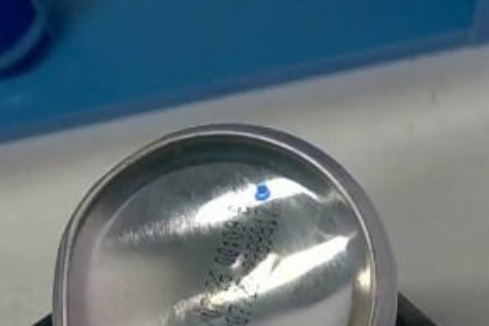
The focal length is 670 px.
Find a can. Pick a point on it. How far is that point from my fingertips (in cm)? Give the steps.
Where the fingertips would meet: pixel (244, 300), depth ≈ 14.9 cm
Can: pixel (226, 279), depth ≈ 10.0 cm
Forward = object depth - fingertip depth = 10.0 - 14.9 = -4.9 cm
Right of the fingertips ≈ -0.1 cm
Down from the fingertips ≈ -0.9 cm
Total distance = √(forward² + right² + down²) = √((-4.9)² + (-0.1)² + (-0.9)²) = 5.0 cm
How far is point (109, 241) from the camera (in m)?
0.104
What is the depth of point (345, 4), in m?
0.260
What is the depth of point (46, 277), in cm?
26.0
